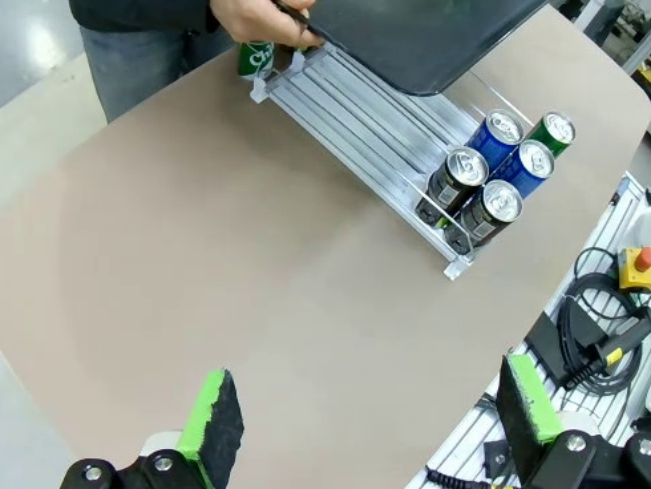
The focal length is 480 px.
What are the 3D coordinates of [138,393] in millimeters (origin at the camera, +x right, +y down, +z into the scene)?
(-207, 166, 490)

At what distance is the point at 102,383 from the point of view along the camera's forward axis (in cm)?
48.5

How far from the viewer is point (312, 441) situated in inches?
19.91

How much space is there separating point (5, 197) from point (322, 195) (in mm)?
1369

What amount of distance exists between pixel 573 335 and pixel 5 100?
79.00 inches

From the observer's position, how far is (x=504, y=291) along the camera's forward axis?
2.027 feet

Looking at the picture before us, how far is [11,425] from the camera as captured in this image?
1.168 metres

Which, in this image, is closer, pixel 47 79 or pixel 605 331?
pixel 605 331

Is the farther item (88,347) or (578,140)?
(578,140)

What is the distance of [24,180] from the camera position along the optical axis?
4.757ft

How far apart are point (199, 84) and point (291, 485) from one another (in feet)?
1.775

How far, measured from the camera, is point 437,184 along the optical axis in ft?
1.818

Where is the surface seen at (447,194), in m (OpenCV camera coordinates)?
(0.141, -0.058, 0.546)

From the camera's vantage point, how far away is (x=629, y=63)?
1.860m

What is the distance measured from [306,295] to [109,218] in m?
0.262

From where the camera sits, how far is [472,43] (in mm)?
461

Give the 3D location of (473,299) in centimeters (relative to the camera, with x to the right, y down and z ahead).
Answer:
(19.3, 7.2, 60.5)

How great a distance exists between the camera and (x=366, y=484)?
497mm

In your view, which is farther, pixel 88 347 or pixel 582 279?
pixel 582 279

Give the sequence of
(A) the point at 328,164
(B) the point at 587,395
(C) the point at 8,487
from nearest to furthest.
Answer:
(A) the point at 328,164, (B) the point at 587,395, (C) the point at 8,487

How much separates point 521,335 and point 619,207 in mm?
523

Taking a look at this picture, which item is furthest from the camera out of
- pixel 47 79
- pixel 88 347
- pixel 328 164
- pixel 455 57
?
pixel 47 79

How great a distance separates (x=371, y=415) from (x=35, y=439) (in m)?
1.189
